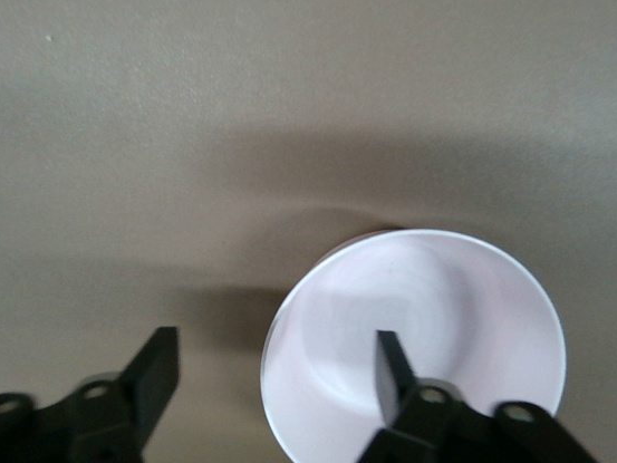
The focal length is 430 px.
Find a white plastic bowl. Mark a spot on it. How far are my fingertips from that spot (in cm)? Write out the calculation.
Where the fingertips would meet: at (276, 363), depth ~ 16.4 cm
White plastic bowl: at (474, 322), depth ~ 21.0 cm
Forward = object depth - fingertip depth = 21.0 - 16.4 = 4.6 cm
Right of the fingertips ~ 9.4 cm
Down from the fingertips ~ -0.2 cm
Straight-line distance = sqrt(forward**2 + right**2 + down**2) = sqrt(4.6**2 + 9.4**2 + (-0.2)**2) = 10.5 cm
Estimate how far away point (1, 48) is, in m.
0.19
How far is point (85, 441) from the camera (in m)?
0.09
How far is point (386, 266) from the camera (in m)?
0.21
